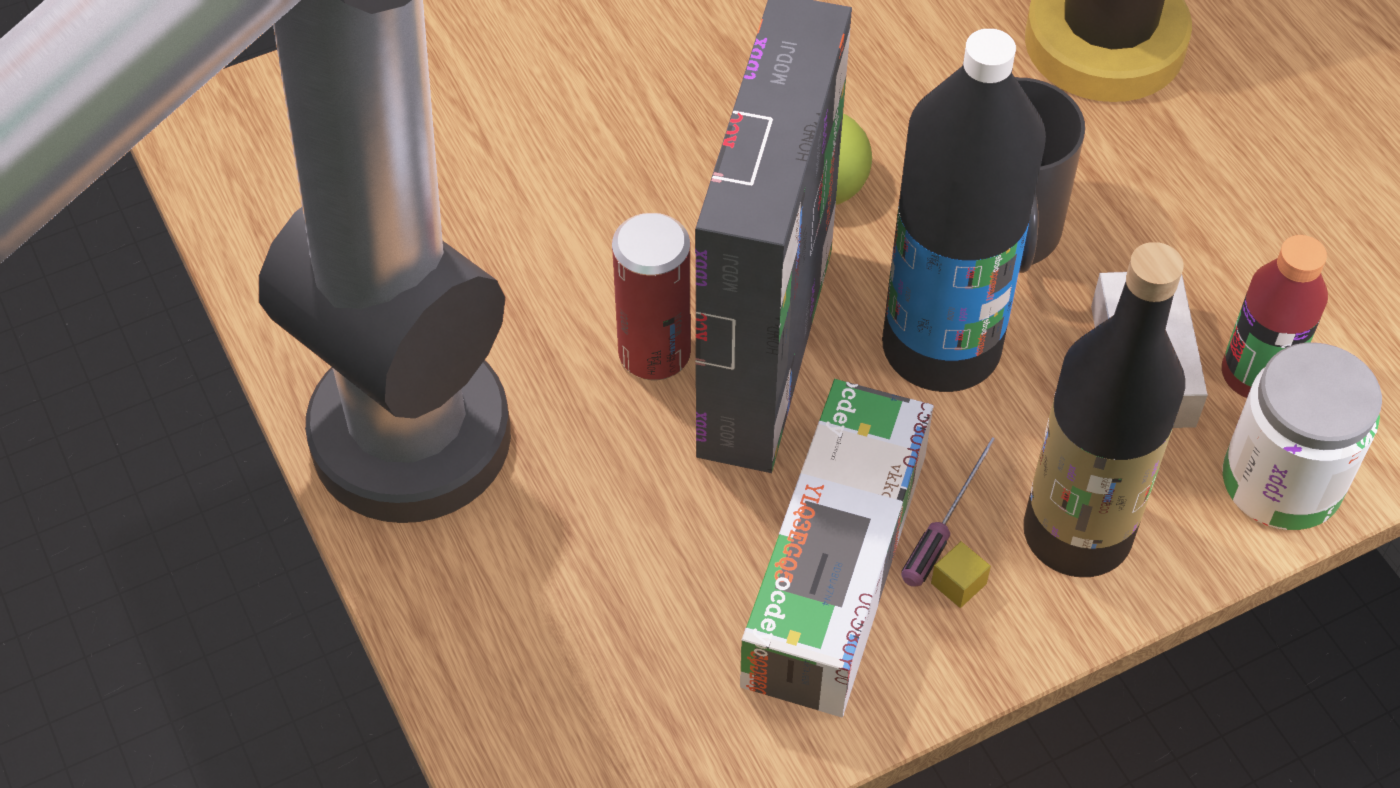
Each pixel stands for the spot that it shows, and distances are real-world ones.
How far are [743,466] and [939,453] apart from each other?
13.9 cm

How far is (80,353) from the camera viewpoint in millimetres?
2445

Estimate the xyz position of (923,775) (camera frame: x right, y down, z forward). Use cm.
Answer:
(22.9, 39.1, 214.9)

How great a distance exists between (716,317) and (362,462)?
279 millimetres

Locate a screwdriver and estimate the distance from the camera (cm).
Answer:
(934, 538), 142.6 cm

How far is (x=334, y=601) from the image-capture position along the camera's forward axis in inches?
89.06

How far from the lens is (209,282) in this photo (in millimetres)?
1568

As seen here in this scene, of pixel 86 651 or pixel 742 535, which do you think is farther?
pixel 86 651

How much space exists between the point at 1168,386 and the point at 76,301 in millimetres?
1594

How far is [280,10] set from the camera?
41.91 inches

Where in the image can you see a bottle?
[1109, 426]

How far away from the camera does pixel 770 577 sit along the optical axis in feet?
4.427

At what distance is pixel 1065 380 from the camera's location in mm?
1290

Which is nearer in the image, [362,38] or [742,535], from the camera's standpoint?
[362,38]

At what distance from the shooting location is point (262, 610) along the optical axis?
225.6cm

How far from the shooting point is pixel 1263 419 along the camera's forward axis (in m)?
1.380

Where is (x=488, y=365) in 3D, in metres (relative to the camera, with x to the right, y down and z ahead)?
(-0.150, -0.020, 1.486)

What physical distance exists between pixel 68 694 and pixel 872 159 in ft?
3.597

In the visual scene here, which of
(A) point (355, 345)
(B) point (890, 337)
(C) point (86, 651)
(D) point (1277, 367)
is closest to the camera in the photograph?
(A) point (355, 345)
